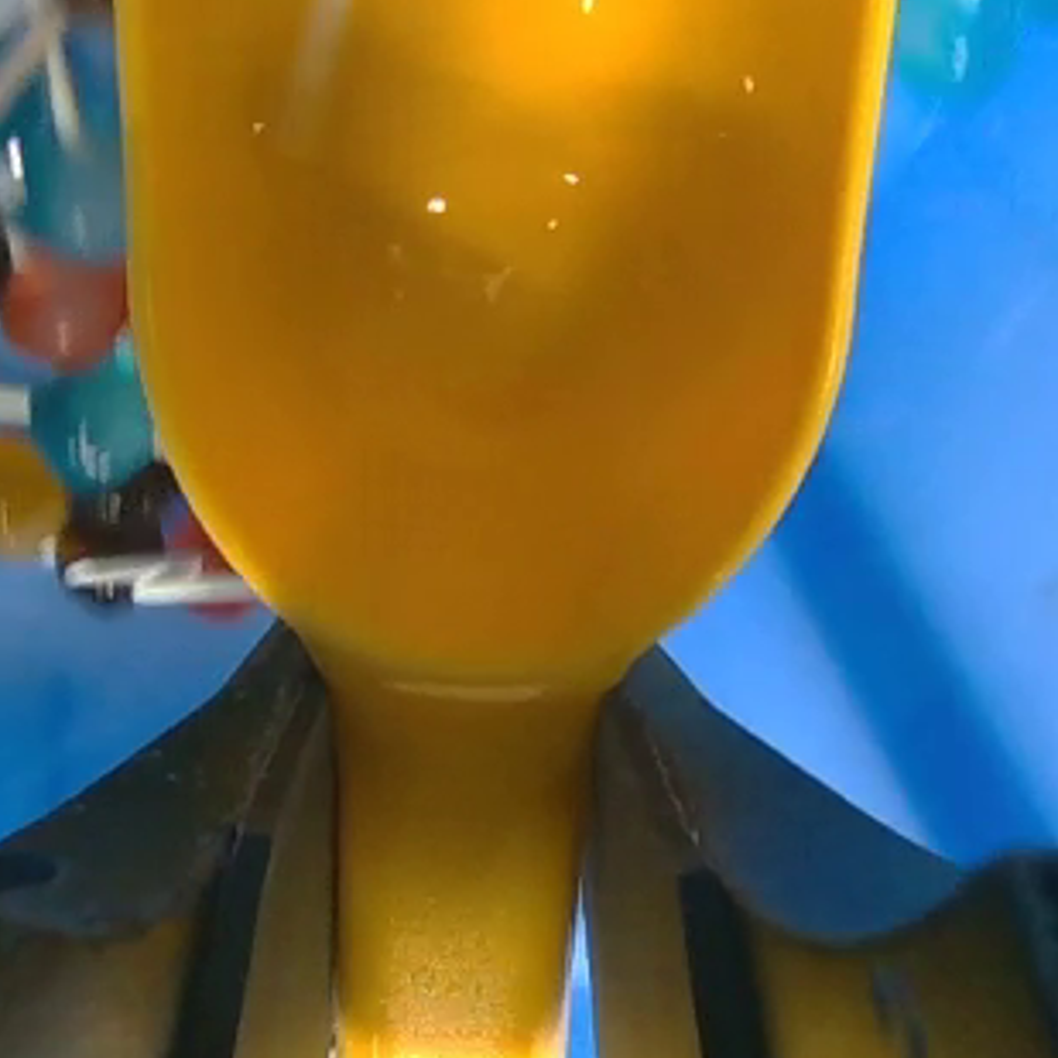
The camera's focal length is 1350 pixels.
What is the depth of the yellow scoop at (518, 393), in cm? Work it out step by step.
Physical size ≈ 5.7 cm
Edge pixels: (137, 341), (815, 434)
Apparent size = √((815 - 137)² + (434 - 341)²) = 684 px
Depth = focal length × physical size / apparent size = 1350 × 5.7 / 684 = 11.2 cm
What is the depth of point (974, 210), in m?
0.203
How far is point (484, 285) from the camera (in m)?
0.111
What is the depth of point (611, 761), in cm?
10.7
